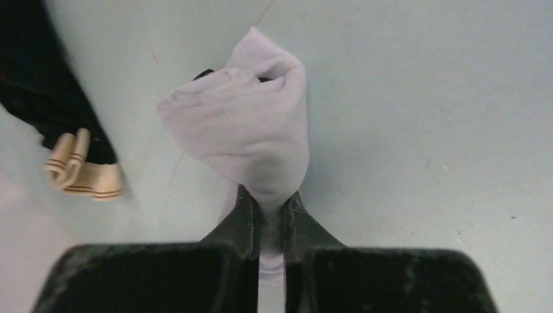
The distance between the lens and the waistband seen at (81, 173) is 25.1 centimetres.
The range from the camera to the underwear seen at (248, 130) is 10.8 centimetres.
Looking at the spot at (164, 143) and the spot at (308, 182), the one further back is the spot at (164, 143).
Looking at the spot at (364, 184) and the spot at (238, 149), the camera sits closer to the spot at (238, 149).
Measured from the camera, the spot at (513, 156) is 10.1 centimetres away.
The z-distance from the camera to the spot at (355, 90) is 11.5 centimetres.
